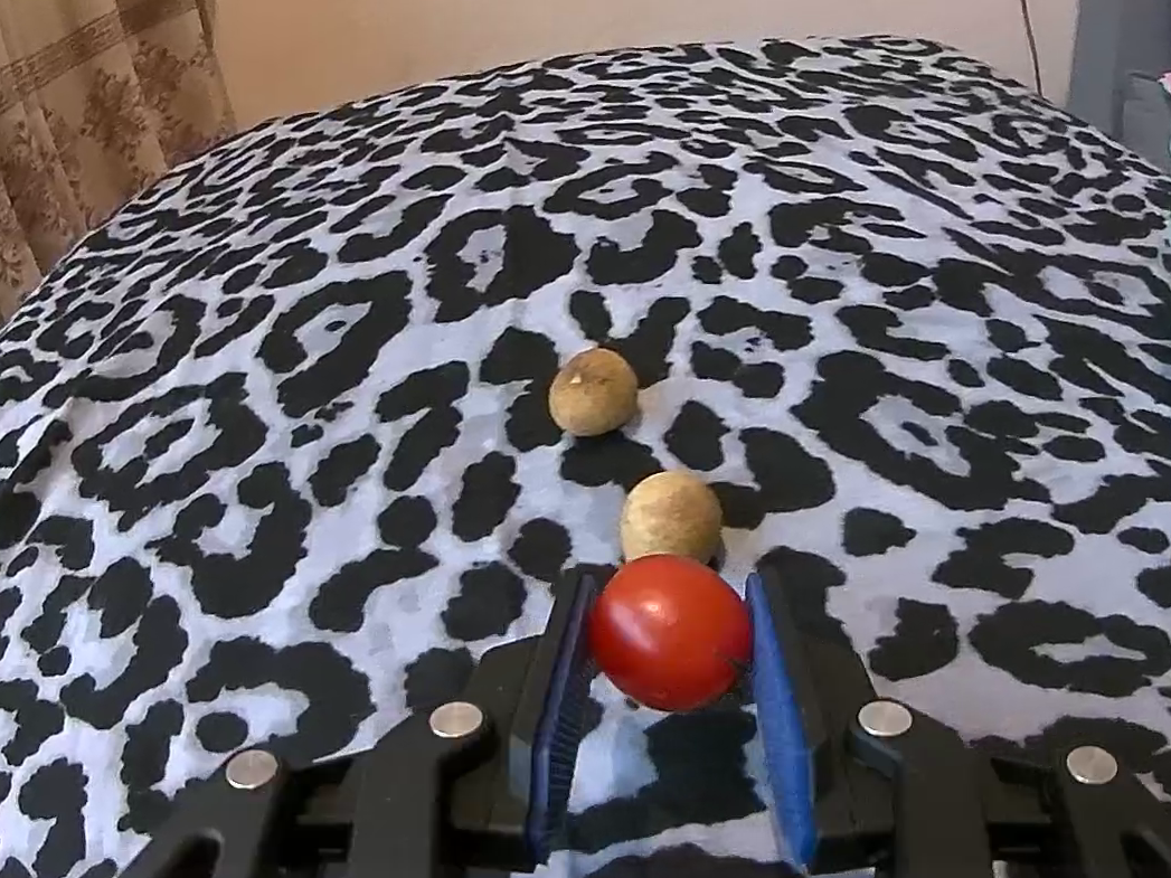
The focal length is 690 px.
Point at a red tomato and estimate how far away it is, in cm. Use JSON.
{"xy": [667, 625], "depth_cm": 10.8}
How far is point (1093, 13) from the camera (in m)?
1.048
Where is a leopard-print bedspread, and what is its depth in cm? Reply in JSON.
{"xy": [257, 469], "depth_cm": 20.9}
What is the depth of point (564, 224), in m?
0.299
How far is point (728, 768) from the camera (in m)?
0.141
